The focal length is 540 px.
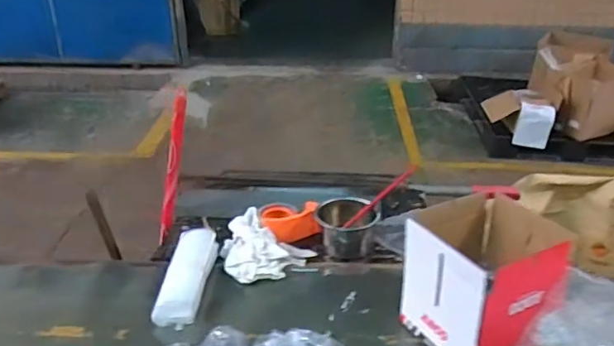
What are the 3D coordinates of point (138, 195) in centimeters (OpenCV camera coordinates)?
(-81.0, 11.2, 265.1)

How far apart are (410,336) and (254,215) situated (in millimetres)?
436

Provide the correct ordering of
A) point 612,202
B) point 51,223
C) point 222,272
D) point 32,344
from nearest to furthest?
point 32,344 < point 222,272 < point 612,202 < point 51,223

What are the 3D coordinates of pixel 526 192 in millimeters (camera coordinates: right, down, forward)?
(600, 54, 1434)

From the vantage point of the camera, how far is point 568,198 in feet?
5.023

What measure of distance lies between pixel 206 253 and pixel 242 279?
0.275 feet

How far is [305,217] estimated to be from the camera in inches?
44.70

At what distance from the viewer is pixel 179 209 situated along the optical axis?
3.952 feet

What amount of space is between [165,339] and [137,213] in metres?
1.854

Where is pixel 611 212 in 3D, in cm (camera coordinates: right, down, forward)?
(81.7, 10.6, 139.2)

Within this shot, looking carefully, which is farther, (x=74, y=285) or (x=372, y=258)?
(x=372, y=258)

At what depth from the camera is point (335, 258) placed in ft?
3.565

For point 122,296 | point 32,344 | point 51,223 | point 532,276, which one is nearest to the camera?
point 532,276

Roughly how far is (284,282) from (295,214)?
0.197 m

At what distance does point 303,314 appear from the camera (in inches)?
35.37

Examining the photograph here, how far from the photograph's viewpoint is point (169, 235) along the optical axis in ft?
3.896

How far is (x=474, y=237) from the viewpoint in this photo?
2.928ft

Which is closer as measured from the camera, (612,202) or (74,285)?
(74,285)

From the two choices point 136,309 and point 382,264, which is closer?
point 136,309

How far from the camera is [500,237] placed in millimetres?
869

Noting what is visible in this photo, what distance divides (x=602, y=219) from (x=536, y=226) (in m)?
0.737

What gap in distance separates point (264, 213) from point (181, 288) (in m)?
0.279

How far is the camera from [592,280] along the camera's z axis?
0.742m
